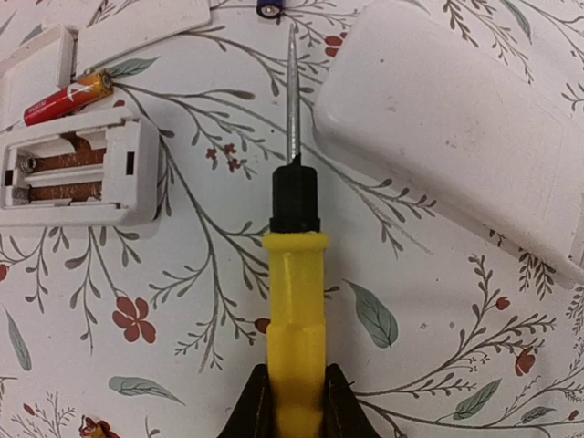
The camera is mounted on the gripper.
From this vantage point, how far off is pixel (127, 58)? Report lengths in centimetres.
10.0
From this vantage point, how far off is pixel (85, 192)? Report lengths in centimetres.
8.9
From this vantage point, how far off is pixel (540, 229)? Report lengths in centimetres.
8.1
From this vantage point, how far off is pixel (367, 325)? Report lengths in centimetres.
9.6
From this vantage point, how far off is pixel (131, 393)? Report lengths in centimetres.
9.5
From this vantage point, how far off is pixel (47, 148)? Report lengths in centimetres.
8.5
